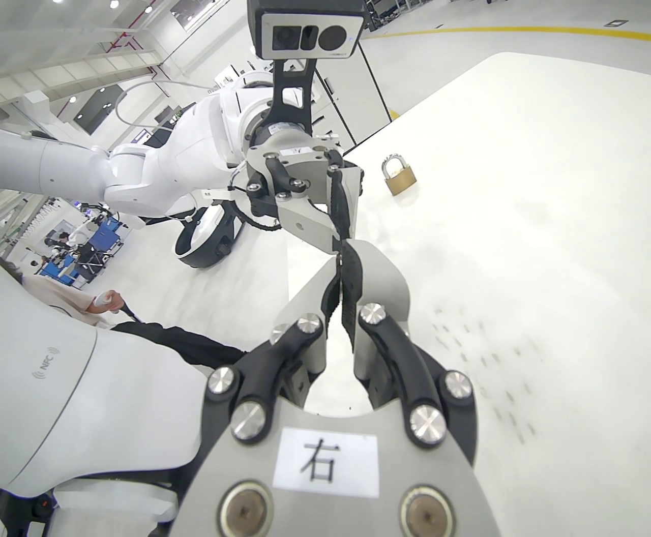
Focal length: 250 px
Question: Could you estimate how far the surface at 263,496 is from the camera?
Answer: 5.0 centimetres

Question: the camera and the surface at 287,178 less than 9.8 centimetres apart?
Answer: no

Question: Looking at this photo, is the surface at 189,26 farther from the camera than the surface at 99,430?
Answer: yes

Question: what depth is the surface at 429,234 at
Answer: 31.4 centimetres

